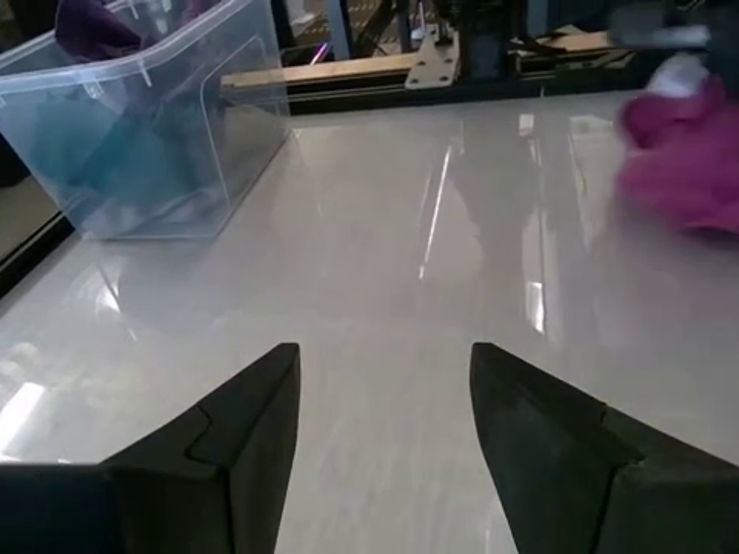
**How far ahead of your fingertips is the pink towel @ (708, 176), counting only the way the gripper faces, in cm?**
about 20.0 cm

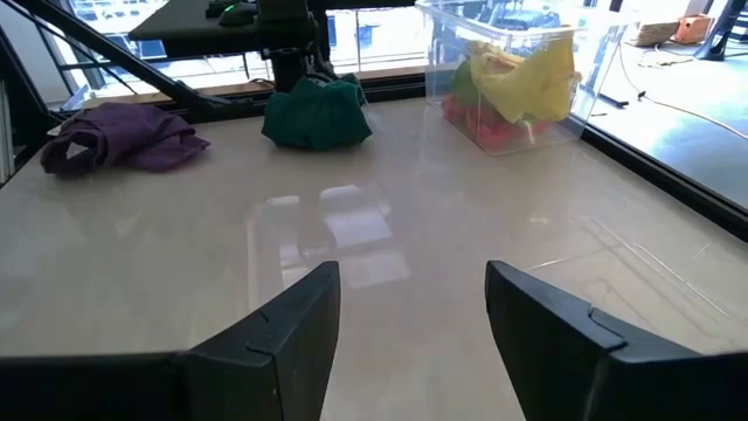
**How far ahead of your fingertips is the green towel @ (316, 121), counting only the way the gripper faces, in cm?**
about 38.8 cm

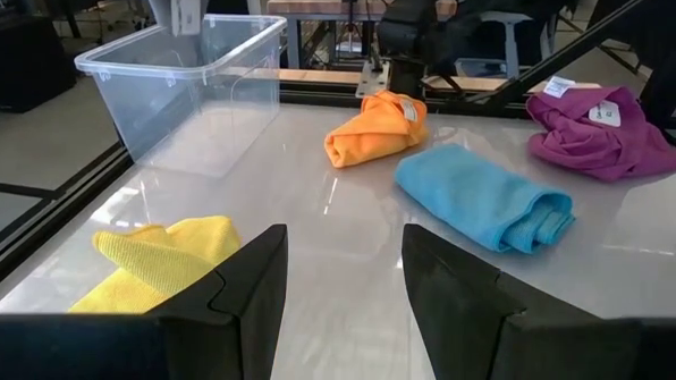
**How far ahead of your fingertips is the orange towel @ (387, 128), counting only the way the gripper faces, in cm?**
about 37.0 cm

